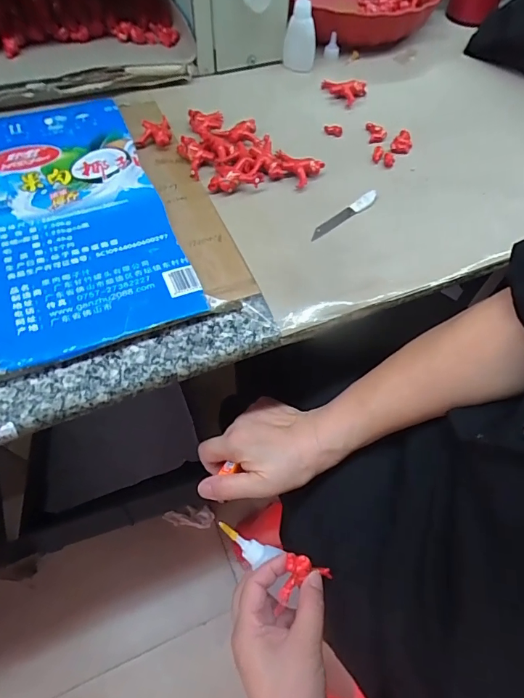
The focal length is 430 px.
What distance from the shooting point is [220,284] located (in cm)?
32.8

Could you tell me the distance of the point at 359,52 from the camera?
1.713ft

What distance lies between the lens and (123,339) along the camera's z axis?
295 mm

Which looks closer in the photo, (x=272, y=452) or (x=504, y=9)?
(x=272, y=452)

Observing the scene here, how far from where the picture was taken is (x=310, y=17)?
463mm

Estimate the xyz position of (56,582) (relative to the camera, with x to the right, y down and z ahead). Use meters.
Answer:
(-0.422, 0.480, 0.882)

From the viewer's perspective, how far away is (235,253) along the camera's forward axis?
1.128 feet

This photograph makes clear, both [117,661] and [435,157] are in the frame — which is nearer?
[435,157]

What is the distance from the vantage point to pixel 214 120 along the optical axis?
419 millimetres

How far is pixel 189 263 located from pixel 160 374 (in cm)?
9.1

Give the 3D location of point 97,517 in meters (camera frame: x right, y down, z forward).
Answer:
(-0.283, 0.291, 0.739)

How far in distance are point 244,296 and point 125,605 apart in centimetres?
87.1

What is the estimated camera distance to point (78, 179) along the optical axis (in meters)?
0.380

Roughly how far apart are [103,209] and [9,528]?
0.808 m

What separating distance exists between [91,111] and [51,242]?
0.187 metres

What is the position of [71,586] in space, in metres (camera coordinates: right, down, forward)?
(-0.395, 0.493, 0.890)

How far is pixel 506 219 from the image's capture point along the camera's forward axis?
15.20 inches

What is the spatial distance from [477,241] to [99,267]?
0.318m

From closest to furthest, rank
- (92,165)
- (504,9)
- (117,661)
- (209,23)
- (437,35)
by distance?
(92,165)
(209,23)
(504,9)
(437,35)
(117,661)

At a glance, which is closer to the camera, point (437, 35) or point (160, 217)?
point (160, 217)

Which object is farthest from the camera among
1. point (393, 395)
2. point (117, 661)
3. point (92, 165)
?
point (117, 661)

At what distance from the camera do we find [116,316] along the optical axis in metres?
0.301

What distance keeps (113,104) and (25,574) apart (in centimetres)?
86.4
